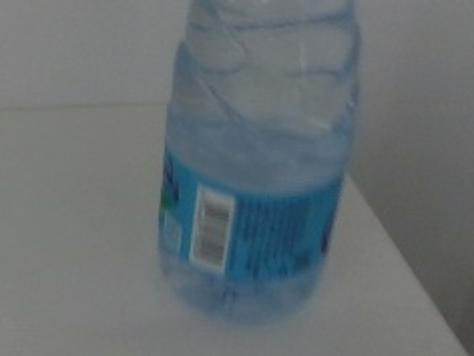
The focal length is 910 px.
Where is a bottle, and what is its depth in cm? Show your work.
Pixel: (217, 238)
Opposite edges: (176, 65), (357, 88)
Size in the image = √((357 - 176)² + (88 - 65)²) = 182 px
Real size ≈ 5.9 cm
Depth = focal length · real size / size in the image = 910 · 5.9 / 182 = 29.5 cm
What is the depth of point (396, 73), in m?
0.491
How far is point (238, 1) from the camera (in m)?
0.271
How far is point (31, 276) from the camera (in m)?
0.347
